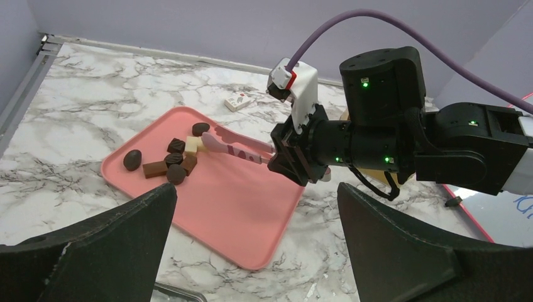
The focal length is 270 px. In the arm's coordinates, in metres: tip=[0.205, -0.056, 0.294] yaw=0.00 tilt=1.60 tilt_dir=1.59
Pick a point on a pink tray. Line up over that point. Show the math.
Pink tray: at (237, 199)
Spot straight below the gripper: below the image
Error right in the image ≈ 0.038 m
Error up in the image ≈ 0.172 m
Image right, in the arm's axes = (cos(yaw), sin(yaw)) = (cos(0.00), sin(0.00)) = (1.000, 0.000)
Image up, in the arm's axes = (-sin(yaw), cos(yaw)) = (0.000, 1.000)
Move = error right · image right + error up · image up = 0.038 · (1.000, 0.000) + 0.172 · (0.000, 1.000) = (0.038, 0.172) m
Goal = tip + move = (0.205, -0.056) + (0.038, 0.172) = (0.243, 0.116) m
Distance to move = √(0.038² + 0.172²) = 0.176 m
Lined up to begin with (within 0.02 m)? 0.176 ≥ 0.02, so no
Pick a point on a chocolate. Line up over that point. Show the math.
Chocolate: at (132, 160)
Spot straight below the gripper: below the image
Error right in the image ≈ -0.142 m
Error up in the image ≈ 0.199 m
Image right, in the arm's axes = (cos(yaw), sin(yaw)) = (cos(0.00), sin(0.00)) = (1.000, 0.000)
Image up, in the arm's axes = (-sin(yaw), cos(yaw)) = (0.000, 1.000)
Move = error right · image right + error up · image up = -0.142 · (1.000, 0.000) + 0.199 · (0.000, 1.000) = (-0.142, 0.199) m
Goal = tip + move = (0.205, -0.056) + (-0.142, 0.199) = (0.063, 0.143) m
Distance to move = √((-0.142)² + 0.199²) = 0.244 m
Lined up to begin with (within 0.02 m)? 0.244 ≥ 0.02, so no
